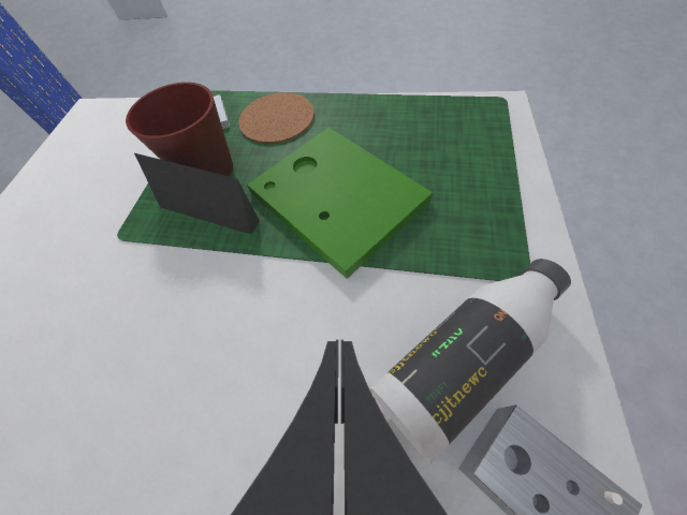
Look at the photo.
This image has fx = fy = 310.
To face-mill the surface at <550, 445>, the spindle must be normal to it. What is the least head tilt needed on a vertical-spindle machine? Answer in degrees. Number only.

0

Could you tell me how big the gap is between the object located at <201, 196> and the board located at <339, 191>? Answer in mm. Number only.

16

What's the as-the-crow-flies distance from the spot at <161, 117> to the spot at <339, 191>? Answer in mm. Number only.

205

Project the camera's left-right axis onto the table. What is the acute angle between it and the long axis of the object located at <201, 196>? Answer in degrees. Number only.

21

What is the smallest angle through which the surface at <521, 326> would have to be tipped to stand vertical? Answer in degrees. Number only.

71

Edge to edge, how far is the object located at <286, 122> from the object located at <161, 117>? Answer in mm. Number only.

34

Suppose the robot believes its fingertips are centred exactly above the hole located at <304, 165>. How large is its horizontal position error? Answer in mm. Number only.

234

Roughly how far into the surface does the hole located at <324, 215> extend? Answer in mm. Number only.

10

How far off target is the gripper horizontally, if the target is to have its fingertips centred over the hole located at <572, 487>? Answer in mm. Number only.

128

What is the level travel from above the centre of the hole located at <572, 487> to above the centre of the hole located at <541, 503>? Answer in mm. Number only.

20

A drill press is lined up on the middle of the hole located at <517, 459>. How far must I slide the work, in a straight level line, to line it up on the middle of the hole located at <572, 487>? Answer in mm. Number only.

29

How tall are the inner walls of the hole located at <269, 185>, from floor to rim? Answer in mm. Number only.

4

